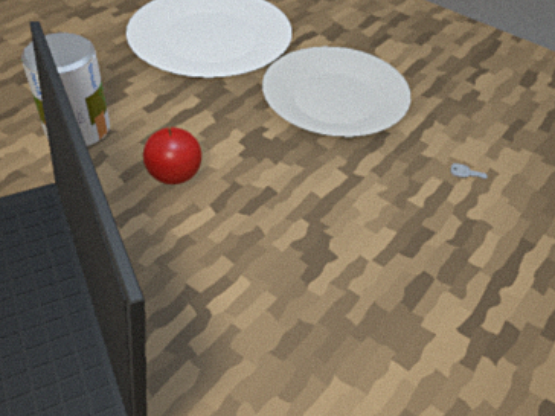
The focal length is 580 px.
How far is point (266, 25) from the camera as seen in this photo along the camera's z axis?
84.2cm

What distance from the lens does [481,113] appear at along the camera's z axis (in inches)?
29.19

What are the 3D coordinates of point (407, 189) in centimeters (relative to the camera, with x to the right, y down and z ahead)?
(14.5, -2.1, 64.3)

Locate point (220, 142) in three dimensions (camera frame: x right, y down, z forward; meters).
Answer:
(-0.068, -0.078, 0.680)

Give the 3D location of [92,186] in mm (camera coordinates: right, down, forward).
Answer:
(-115, -13, 357)

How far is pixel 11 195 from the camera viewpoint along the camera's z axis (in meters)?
0.592

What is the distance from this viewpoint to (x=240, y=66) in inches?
30.09

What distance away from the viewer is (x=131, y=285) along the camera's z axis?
12.22 inches

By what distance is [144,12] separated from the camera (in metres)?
0.840

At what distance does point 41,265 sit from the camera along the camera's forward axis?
535mm

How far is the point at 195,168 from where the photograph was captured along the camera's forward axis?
61.0 centimetres

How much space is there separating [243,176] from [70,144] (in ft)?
0.891

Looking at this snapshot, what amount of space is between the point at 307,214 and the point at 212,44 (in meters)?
0.333

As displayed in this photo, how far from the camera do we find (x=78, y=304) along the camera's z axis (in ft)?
1.672
